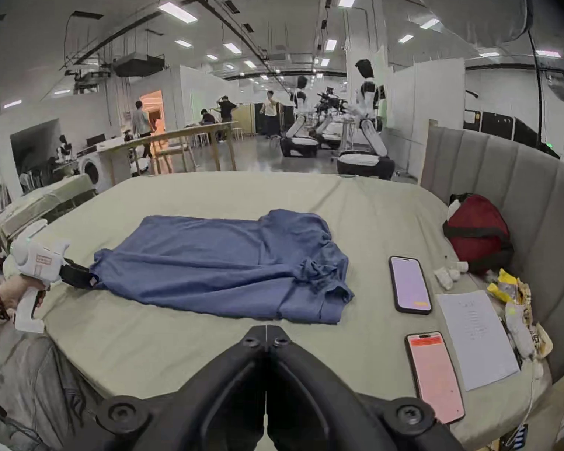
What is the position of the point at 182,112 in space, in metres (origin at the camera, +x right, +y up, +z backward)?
(-3.262, 3.900, -5.899)

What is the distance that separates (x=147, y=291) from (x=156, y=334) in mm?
107

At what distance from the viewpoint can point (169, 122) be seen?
6.106 meters

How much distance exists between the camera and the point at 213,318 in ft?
1.040

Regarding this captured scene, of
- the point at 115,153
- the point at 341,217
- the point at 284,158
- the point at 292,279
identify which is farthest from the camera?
the point at 284,158

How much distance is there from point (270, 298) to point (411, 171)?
10.874 feet

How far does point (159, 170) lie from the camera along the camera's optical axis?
3.070 metres

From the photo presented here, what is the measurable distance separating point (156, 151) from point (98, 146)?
1085 millimetres

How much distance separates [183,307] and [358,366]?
308mm

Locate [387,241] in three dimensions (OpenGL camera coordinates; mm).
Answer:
(285, -40, -520)

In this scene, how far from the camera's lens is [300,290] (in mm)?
358

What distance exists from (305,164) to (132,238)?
3206 mm

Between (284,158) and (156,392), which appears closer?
(156,392)

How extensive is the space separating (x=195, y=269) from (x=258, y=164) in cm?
329.3

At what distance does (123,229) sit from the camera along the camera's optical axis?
592mm

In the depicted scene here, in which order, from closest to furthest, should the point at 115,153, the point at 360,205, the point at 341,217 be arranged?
the point at 341,217
the point at 360,205
the point at 115,153

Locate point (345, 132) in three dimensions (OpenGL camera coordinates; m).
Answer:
(1.372, 1.974, -4.074)

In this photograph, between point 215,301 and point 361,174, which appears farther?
point 361,174

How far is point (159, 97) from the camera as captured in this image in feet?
18.545

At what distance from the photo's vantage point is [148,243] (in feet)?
1.663

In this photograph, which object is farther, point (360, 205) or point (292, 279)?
point (360, 205)

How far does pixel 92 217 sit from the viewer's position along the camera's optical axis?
70.8cm

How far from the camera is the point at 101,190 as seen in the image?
2167mm
